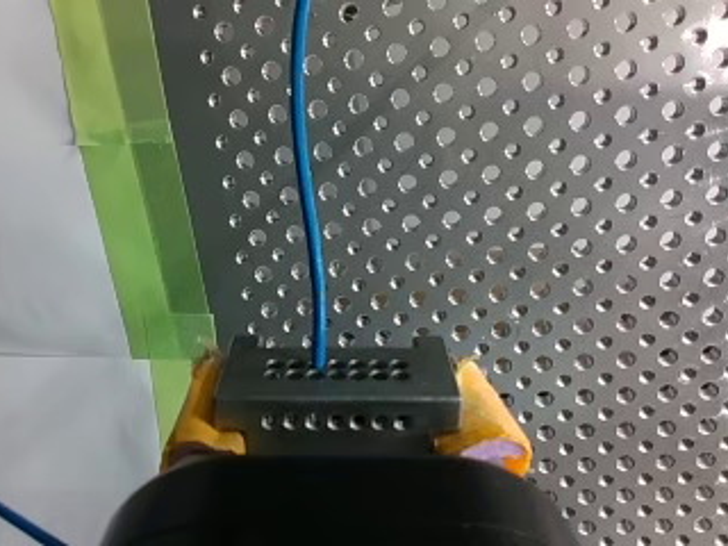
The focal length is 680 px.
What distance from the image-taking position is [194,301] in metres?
0.367

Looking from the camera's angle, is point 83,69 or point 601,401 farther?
point 601,401

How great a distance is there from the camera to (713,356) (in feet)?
1.160

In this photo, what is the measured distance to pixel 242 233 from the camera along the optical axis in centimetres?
35.3

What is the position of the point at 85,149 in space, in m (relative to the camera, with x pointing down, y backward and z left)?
(-0.064, -0.347, 0.143)

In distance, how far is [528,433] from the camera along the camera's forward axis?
0.372 meters

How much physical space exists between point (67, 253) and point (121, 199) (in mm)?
46

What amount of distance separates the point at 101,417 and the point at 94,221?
0.393 ft

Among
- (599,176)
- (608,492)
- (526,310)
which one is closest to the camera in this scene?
(599,176)

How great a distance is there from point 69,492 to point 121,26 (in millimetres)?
281

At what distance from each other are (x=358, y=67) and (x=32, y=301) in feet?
0.728

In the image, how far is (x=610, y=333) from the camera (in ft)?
1.152

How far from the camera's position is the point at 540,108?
32.3 centimetres

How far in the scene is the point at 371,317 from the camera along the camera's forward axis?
360mm

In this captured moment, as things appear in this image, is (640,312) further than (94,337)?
No

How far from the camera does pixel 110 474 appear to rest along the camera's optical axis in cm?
41.0

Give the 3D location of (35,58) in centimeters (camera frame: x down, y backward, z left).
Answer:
(-10.7, -33.7, 16.4)
